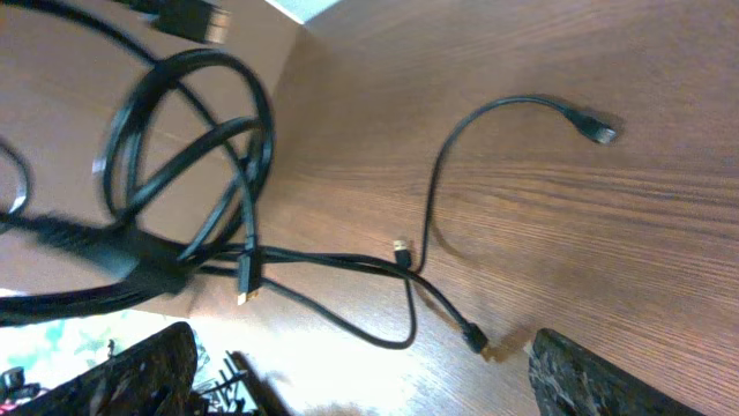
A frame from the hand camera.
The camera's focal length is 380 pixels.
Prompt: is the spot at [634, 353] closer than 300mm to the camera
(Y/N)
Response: Y.

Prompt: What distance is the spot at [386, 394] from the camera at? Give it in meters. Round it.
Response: It's 0.36m away.

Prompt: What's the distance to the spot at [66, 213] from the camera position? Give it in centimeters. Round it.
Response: 76cm or so.

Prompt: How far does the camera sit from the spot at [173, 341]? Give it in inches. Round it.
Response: The depth is 3in.

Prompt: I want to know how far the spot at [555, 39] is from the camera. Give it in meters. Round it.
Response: It's roughly 0.35m from the lens.

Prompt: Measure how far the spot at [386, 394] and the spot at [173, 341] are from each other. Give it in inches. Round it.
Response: It comes to 13in.

